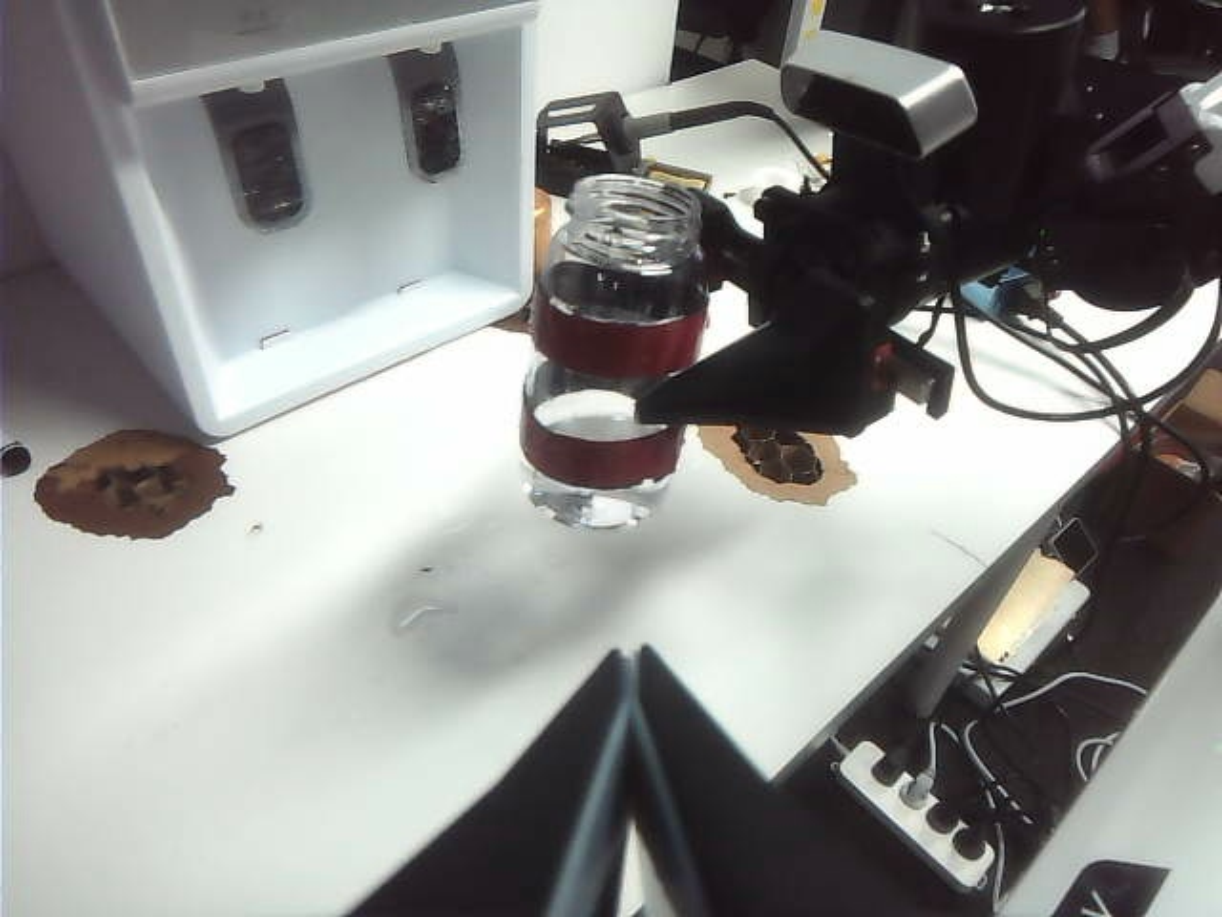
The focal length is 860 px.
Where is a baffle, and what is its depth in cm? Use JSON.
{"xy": [434, 119], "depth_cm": 50.6}
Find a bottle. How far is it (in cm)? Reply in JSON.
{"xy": [608, 352], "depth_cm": 28.5}
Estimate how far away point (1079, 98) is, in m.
0.316
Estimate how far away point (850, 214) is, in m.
0.330
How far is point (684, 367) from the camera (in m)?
0.305
